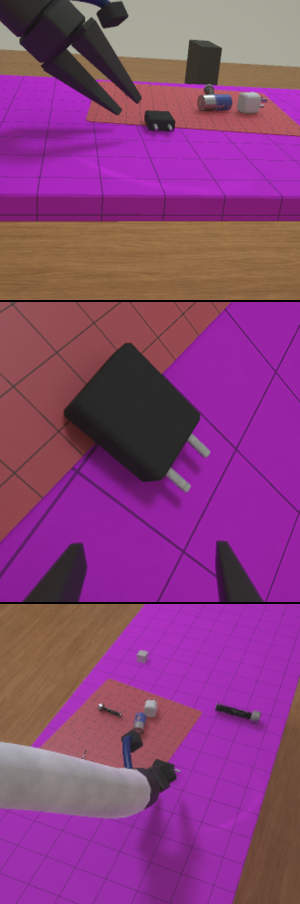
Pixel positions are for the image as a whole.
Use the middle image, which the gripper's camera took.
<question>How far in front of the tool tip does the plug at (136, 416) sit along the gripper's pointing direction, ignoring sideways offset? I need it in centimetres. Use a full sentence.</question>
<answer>The axial distance from the jaws to the plug at (136, 416) is 3.9 centimetres.</answer>
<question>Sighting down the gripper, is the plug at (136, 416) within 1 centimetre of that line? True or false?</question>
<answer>false</answer>
